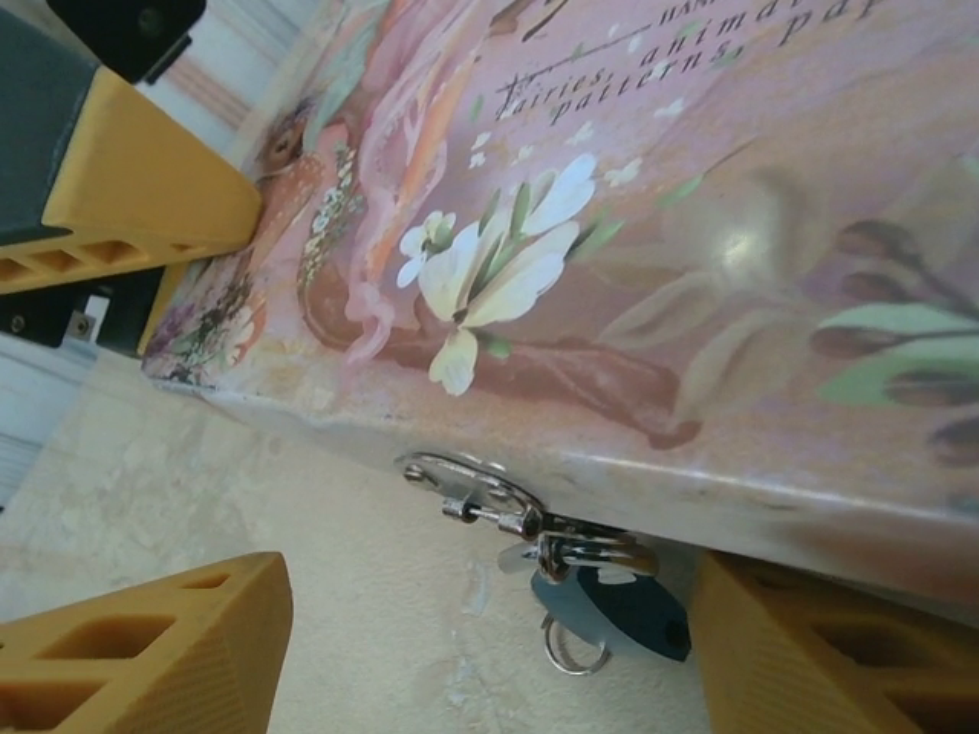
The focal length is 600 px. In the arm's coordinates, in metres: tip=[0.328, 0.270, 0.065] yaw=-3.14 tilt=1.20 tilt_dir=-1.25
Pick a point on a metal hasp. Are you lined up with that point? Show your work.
Metal hasp: pixel (597, 551)
Where the gripper would land if lowered vertically: (645, 636)
Offset right in the picture ≈ 0.018 m, after correcting for the viewing angle (in raw pixels, the point is left of the landing spot)
Offset up in the picture ≈ 0.001 m
Picture right, in the arm's axes = (cos(yaw), sin(yaw)) = (cos(-3.14), sin(-3.14)) = (-1.000, -0.002)
Picture up, in the arm's axes = (-sin(yaw), cos(yaw)) = (0.002, -1.000)
Move = offset right × picture right + offset up × picture up = 0.018 × (-1.000, -0.002) + 0.001 × (0.002, -1.000) = (-0.018, -0.001) m
Goal = tip + move = (0.328, 0.270) + (-0.018, -0.001) = (0.310, 0.269) m
Length of the move = √((-0.018)² + (-0.001)²) = 0.018 m
Lined up (within 0.02 m)? 0.018 < 0.02, so yes
